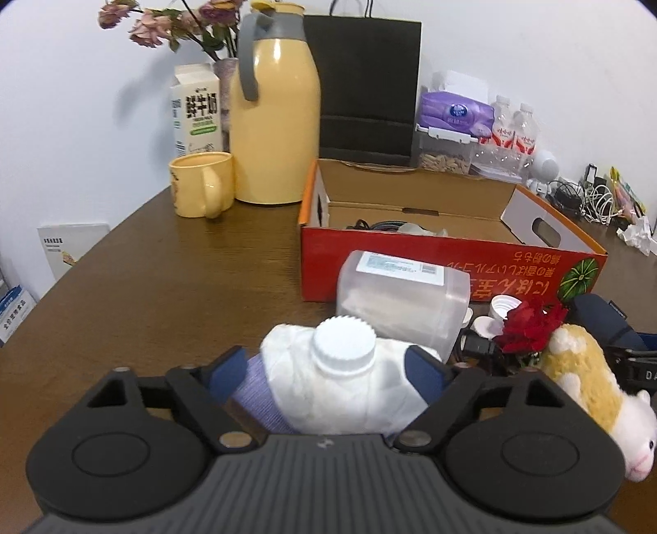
- Tell me which of the white-capped bottle near (525, 127) and the yellow jug near (274, 86) sits nearer to the lens.
a: the yellow jug b: the white-capped bottle
- a
- Would a ruler show the white lid near (343, 341) as wider than 0.7 inches?
a: Yes b: No
- a
- How do the white lid near (343, 341) and the box near (195, 91) compare, which is closer to the camera?
a: the white lid b: the box
- a
- distance the box near (195, 91) and the white-capped bottle near (525, 127)
a: 12.5 inches b: 57.9 inches c: 26.9 inches d: 5.8 inches
- c
